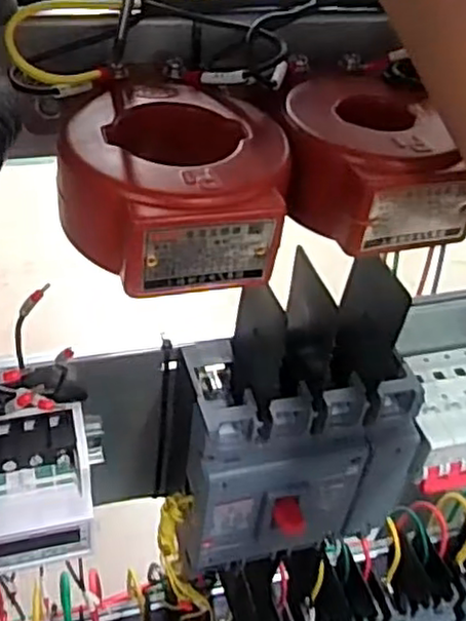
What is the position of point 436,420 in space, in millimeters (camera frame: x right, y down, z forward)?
(138, 73, 491)

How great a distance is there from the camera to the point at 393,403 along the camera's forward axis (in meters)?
0.445

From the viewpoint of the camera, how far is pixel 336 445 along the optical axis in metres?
0.442

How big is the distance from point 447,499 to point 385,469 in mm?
320

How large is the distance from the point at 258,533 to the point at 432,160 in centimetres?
28.7

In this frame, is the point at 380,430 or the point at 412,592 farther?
the point at 412,592

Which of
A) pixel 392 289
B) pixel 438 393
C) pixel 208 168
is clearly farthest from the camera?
pixel 438 393

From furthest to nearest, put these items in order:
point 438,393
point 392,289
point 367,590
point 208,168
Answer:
point 367,590 > point 438,393 > point 392,289 > point 208,168

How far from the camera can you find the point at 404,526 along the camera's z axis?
718 millimetres

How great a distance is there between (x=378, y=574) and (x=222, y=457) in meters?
0.380

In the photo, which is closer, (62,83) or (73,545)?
(62,83)

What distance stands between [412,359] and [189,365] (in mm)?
178

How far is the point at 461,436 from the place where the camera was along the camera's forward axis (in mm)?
490

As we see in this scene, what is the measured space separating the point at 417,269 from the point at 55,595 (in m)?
0.414

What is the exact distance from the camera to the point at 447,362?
1.702 feet

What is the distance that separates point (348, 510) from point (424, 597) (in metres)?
0.282

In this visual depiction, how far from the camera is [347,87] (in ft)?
1.002

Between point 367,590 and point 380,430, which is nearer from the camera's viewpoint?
point 380,430

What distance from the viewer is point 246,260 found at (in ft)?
0.815

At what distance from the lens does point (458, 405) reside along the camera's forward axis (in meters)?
0.497

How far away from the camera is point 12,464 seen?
41.3 centimetres

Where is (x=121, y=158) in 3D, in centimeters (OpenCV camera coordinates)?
(-4.0, -5.5, 24.3)

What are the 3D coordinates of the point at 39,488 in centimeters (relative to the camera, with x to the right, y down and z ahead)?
(-11.5, 10.3, 41.7)
